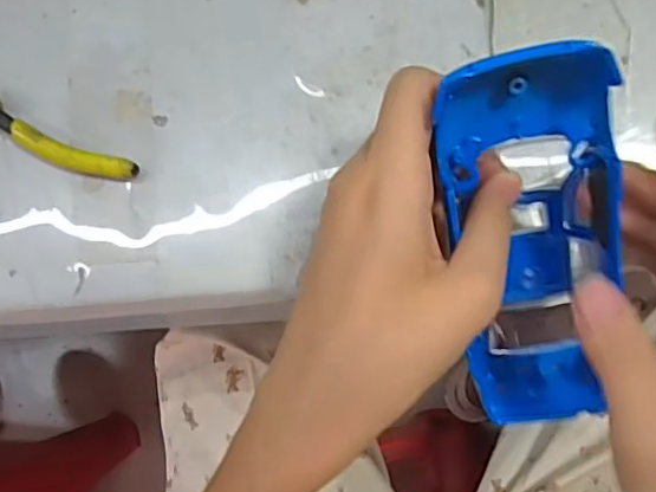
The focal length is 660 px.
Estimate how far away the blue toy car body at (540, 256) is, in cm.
23.4
